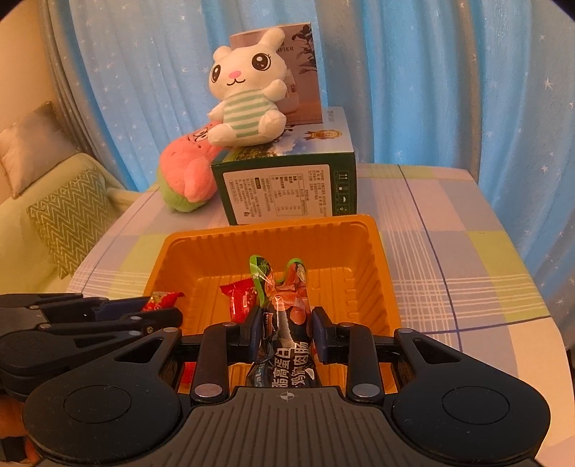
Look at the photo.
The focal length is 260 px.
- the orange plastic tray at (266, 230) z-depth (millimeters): 325
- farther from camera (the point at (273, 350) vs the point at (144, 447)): point at (273, 350)
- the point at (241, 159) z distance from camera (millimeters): 356
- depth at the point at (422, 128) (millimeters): 563
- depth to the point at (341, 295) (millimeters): 318
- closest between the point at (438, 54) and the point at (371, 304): point at (371, 304)
